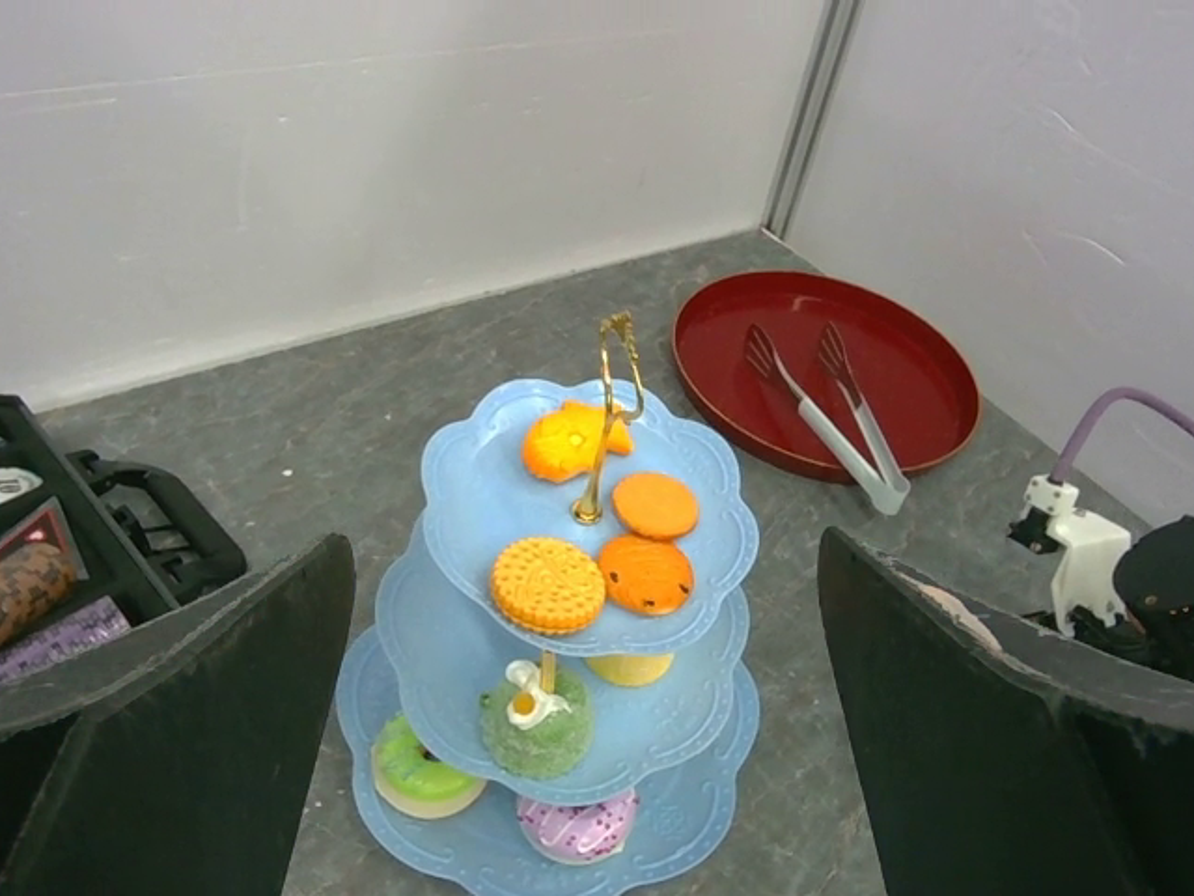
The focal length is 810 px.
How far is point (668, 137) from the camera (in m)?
0.858
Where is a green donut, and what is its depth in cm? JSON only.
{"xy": [424, 788], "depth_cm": 44.3}
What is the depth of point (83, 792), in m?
0.069
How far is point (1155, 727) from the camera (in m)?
0.062
